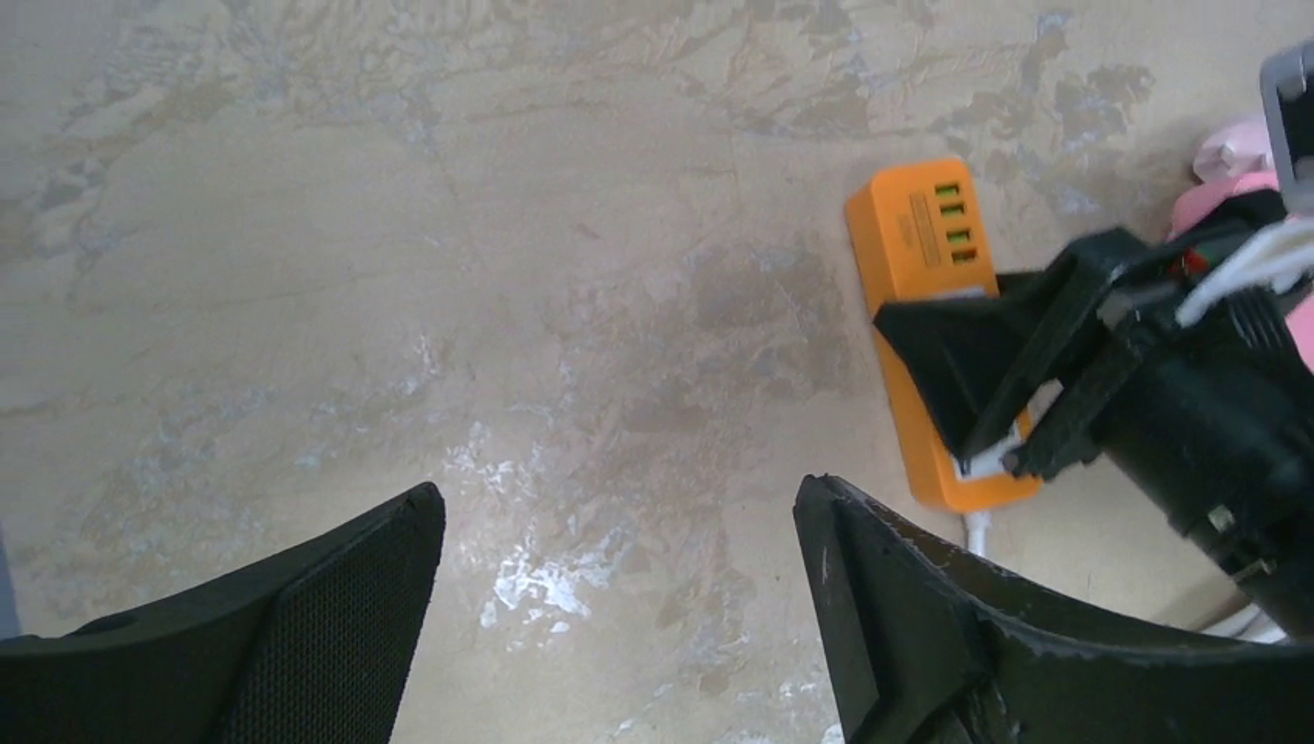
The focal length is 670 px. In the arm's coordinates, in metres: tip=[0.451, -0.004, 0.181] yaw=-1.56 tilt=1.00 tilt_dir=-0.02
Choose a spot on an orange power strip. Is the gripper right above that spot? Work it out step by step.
Orange power strip: pixel (914, 213)
Spot straight below the gripper: (627, 484)
Gap right in the picture: about 0.127 m
Gap up in the picture: about 0.122 m
Picture right, in the arm's axes = (cos(yaw), sin(yaw)) = (cos(-1.56), sin(-1.56)) = (0.011, -1.000)
Picture up, in the arm's axes = (-sin(yaw), cos(yaw)) = (1.000, 0.011)
Move = gap right * picture right + gap up * picture up = 0.127 * (0.011, -1.000) + 0.122 * (1.000, 0.011) = (0.123, -0.126) m
New position = tip + move = (0.451, -0.004) + (0.123, -0.126) = (0.574, -0.130) m
Distance to move = sqrt(0.123^2 + (-0.126)^2) = 0.176 m
Lined up (within 0.02 m)? 0.176 >= 0.02, so no
